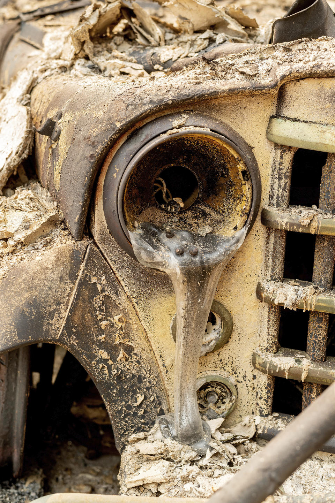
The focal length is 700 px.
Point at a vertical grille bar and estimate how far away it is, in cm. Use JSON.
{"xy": [274, 261], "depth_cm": 93.5}
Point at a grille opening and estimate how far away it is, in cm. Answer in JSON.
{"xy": [306, 177], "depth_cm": 102.9}
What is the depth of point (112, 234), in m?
0.918
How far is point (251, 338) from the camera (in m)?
0.969
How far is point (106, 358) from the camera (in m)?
0.958
